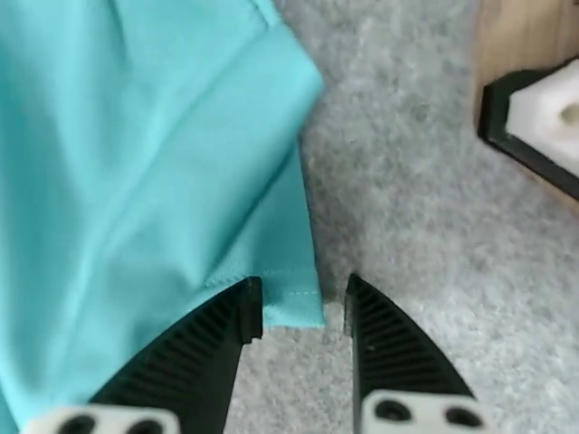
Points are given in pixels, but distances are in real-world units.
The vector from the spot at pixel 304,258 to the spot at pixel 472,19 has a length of eight centimetres.
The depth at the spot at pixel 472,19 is ten centimetres.
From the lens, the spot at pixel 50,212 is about thirteen centimetres away.
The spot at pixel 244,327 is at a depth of eleven centimetres.
